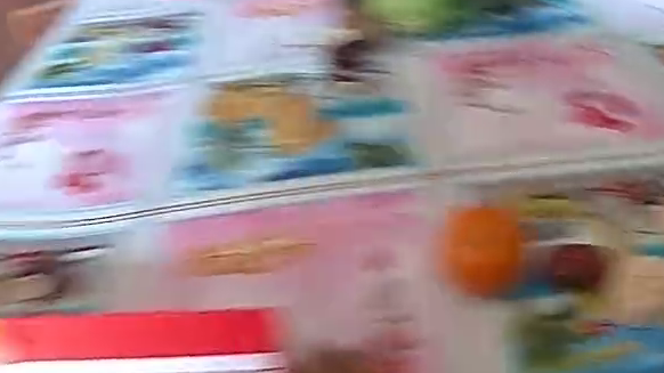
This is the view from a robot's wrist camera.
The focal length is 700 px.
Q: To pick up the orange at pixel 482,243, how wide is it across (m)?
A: 0.029
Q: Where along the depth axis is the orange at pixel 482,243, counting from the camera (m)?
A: 0.246
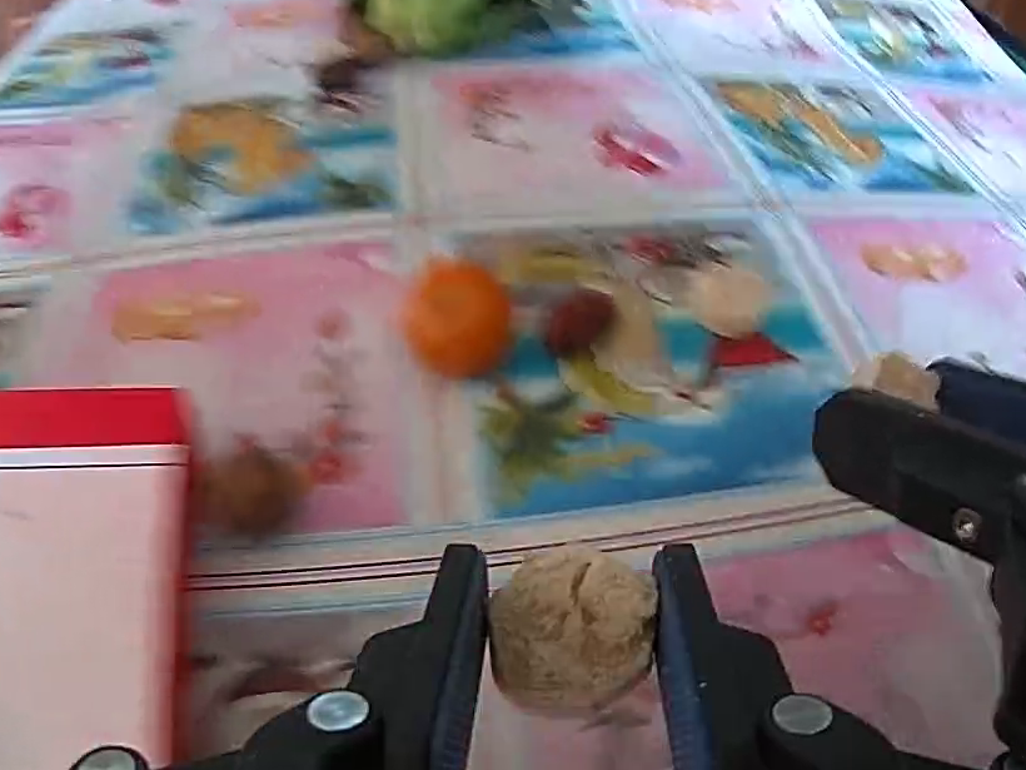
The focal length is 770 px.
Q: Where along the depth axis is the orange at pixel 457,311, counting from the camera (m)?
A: 0.211
